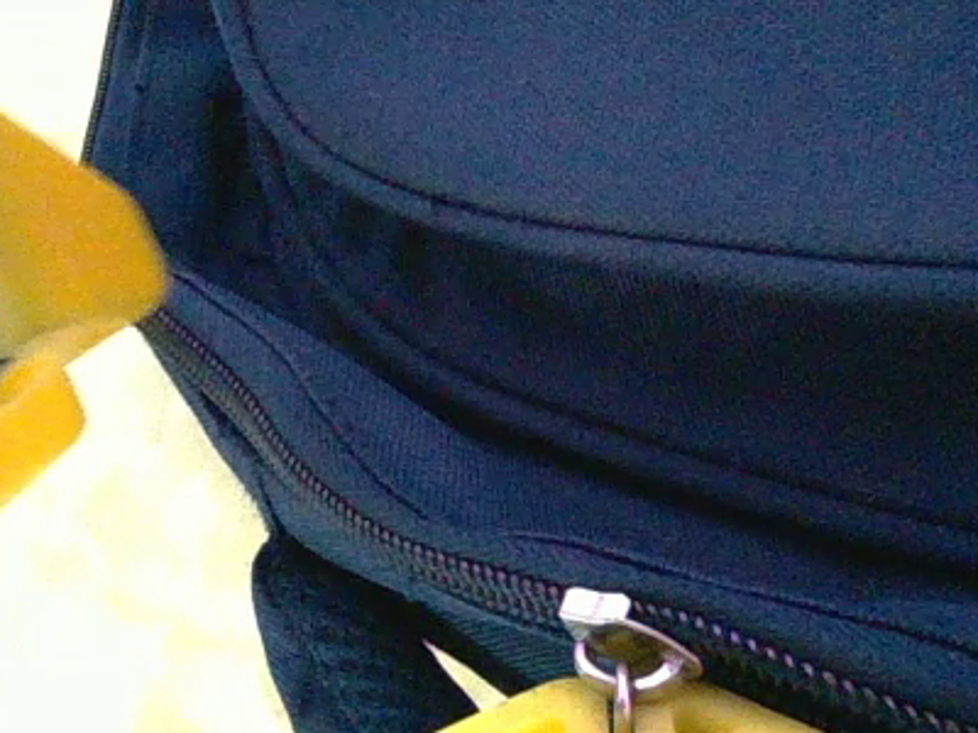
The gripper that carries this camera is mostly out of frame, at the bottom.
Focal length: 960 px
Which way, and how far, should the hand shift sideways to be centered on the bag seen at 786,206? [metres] Right 0.019 metres.
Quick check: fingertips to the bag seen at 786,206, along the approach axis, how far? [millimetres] Roughly 33 millimetres.
